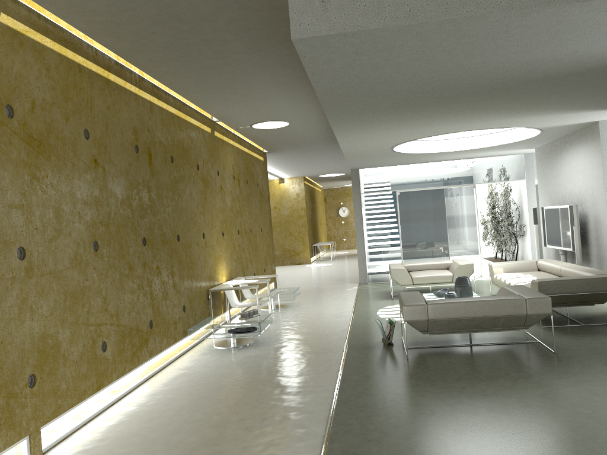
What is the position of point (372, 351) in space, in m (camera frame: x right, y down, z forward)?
(0.78, 1.40, 5.98)

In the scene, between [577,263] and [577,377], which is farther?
[577,263]

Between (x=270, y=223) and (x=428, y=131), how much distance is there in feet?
19.1

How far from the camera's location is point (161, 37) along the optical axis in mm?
4796

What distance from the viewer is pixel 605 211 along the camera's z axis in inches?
312

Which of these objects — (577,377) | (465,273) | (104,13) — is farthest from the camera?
(465,273)

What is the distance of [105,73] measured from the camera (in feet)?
16.8

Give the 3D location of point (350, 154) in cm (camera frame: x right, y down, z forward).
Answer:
(86, -133, 963)

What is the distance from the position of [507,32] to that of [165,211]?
4229 mm

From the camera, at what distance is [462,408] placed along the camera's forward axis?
401 centimetres

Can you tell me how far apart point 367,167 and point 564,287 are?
6.37m

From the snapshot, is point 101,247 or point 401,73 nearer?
point 401,73

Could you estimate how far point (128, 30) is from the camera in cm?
457

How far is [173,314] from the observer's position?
6308mm

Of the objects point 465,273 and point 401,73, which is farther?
point 465,273

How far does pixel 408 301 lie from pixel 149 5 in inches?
149

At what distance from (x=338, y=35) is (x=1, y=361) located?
9.98ft

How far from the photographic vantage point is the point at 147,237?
5.75m

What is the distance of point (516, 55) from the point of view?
13.7 ft

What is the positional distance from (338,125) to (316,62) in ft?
8.73

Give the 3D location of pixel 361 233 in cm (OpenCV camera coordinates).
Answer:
(136, 13, 1235)

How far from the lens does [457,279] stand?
313 inches

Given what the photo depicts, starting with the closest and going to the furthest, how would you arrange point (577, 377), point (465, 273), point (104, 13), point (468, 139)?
point (104, 13) < point (577, 377) < point (465, 273) < point (468, 139)
